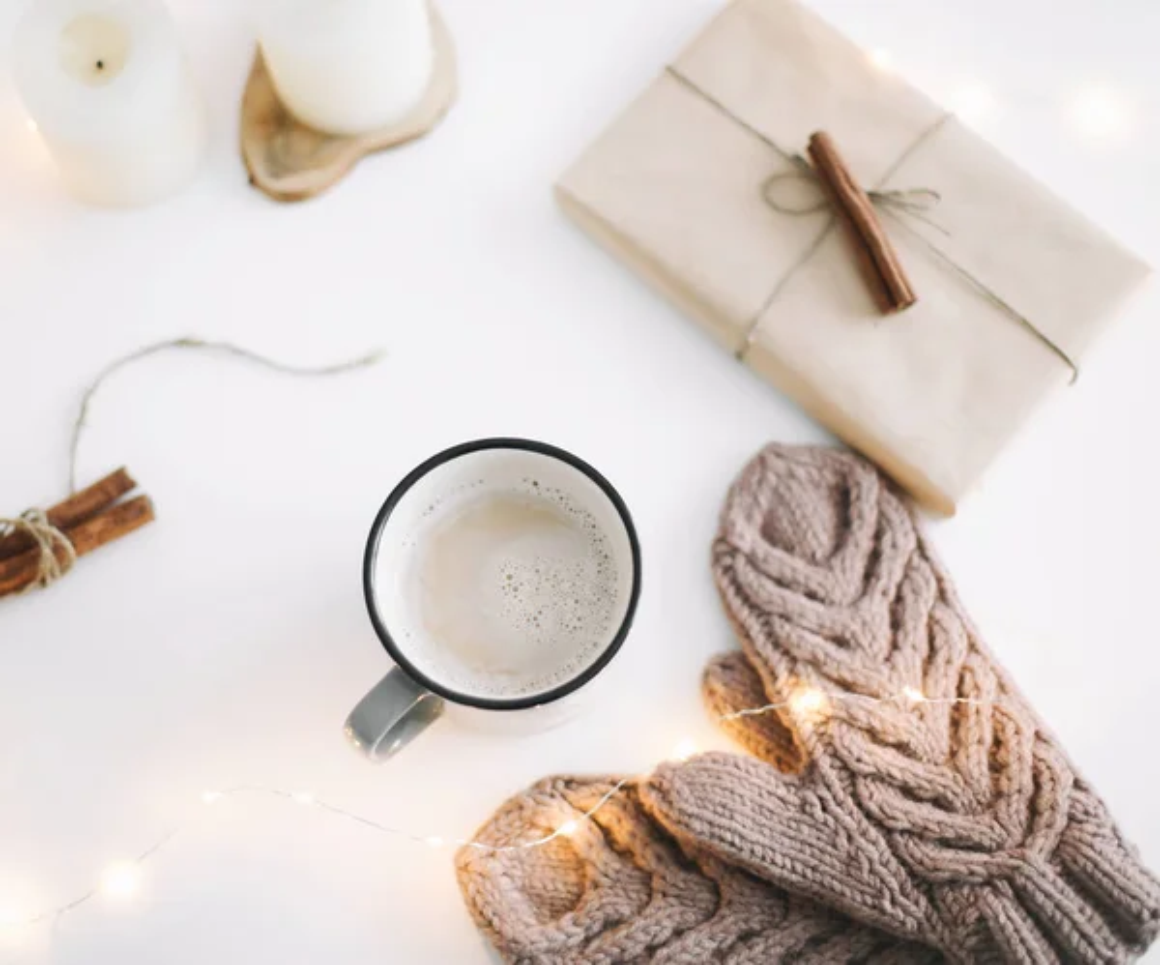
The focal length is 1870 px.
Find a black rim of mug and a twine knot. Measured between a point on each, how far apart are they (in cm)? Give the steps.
Black rim of mug: at (376, 554), depth ≈ 57.9 cm
Twine knot: at (820, 202), depth ≈ 66.4 cm
Gap across the image ≈ 19.2 cm
Depth gap = 66.4 − 57.9 = 8.5 cm
Total distance = √(gap across the image² + depth gap²) = √(19.2² + 8.5²) = 21.0 cm
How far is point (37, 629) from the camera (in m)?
0.642
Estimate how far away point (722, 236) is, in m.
0.661
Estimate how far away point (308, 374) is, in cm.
66.2
